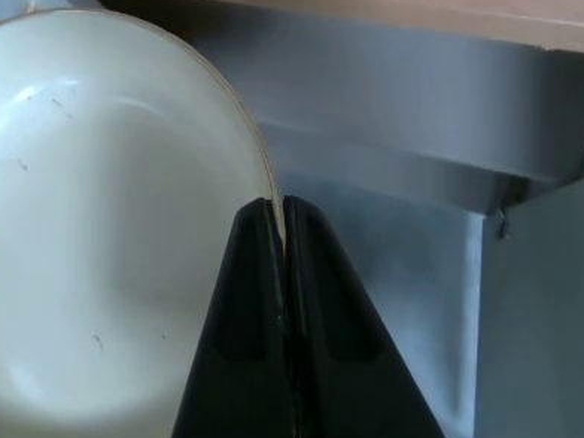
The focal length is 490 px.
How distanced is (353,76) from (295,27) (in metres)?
0.09

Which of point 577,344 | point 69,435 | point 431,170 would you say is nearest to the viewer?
point 69,435

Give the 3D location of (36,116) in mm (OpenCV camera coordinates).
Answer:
(-89, -36, 163)

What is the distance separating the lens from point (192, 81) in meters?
0.14

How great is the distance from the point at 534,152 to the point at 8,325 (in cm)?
50.4

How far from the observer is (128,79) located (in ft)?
0.51

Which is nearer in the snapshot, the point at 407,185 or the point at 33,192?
the point at 33,192

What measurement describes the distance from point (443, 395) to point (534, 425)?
427 mm

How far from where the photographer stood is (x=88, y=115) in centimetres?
16.2

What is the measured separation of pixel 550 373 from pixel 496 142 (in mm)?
230

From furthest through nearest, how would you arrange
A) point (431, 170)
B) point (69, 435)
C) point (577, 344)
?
1. point (431, 170)
2. point (577, 344)
3. point (69, 435)

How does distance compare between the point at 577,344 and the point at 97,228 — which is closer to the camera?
the point at 97,228

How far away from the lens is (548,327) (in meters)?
0.50

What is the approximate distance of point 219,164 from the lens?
15.3 centimetres

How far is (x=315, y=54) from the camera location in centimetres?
55.7

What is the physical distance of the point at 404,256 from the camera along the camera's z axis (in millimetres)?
942

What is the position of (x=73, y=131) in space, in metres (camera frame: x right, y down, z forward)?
(-0.076, -0.030, 0.163)

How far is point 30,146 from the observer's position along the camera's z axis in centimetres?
16.4

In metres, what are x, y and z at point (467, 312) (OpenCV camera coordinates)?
(0.313, 0.168, 0.917)

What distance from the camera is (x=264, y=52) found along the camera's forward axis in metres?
0.56

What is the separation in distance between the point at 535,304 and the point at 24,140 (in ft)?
1.71

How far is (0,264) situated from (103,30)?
8.8 centimetres
